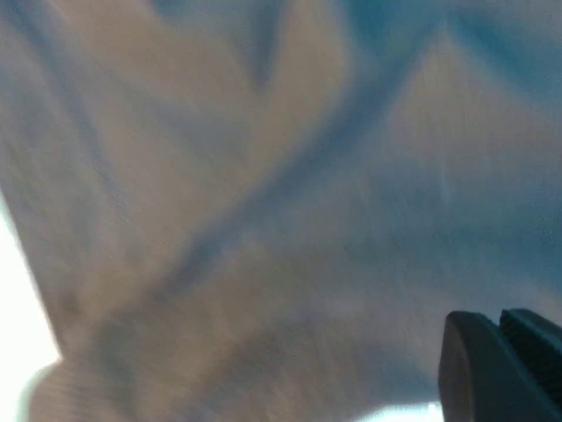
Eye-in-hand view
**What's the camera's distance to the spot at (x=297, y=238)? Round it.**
around 21 cm

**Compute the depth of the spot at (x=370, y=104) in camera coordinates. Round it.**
around 21 cm

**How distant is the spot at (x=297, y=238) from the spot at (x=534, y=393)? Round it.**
around 13 cm

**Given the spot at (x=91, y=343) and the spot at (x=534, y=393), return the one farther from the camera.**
the spot at (x=91, y=343)

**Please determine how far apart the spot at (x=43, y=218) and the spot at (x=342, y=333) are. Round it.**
around 13 cm

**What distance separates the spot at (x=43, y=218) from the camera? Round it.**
around 21 cm

